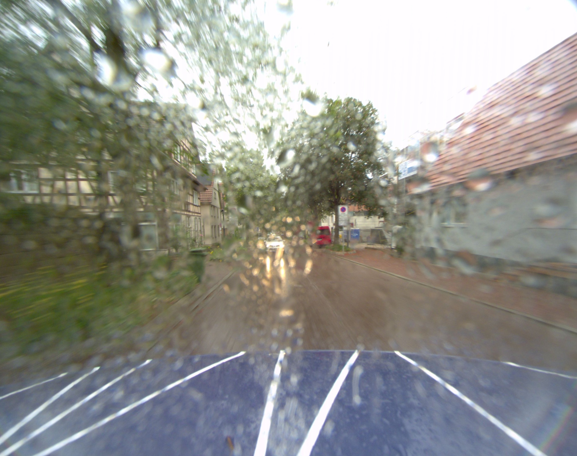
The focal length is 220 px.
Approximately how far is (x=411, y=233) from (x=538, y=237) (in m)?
6.48

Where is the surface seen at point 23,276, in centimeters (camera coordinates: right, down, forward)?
(-578, 106, 466)

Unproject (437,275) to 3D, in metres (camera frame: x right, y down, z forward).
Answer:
(5.29, 1.71, 7.97)

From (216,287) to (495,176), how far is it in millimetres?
9007

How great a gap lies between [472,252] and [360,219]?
3013cm

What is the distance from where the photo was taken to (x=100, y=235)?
20.9 ft

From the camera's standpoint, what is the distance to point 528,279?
526 cm

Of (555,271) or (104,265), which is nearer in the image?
(555,271)

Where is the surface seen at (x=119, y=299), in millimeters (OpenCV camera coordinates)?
(-3228, 1366, 4108)

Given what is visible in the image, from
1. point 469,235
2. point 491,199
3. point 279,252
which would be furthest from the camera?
point 279,252

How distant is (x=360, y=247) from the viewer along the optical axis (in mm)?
24333

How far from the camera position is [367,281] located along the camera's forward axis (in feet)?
25.1

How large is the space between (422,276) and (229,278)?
724cm

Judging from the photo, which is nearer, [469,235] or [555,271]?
[555,271]

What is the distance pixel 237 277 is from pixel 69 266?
4978 millimetres

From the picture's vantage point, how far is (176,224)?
14815 millimetres

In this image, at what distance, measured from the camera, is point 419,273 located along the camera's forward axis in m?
8.58

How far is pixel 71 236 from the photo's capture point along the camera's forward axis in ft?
19.0

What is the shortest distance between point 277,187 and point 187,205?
1058cm

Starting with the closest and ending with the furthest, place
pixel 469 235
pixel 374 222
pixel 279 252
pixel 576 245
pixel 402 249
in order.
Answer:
1. pixel 576 245
2. pixel 469 235
3. pixel 402 249
4. pixel 279 252
5. pixel 374 222

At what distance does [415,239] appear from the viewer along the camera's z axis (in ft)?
37.7

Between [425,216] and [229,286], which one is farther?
[425,216]

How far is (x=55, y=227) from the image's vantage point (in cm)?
539
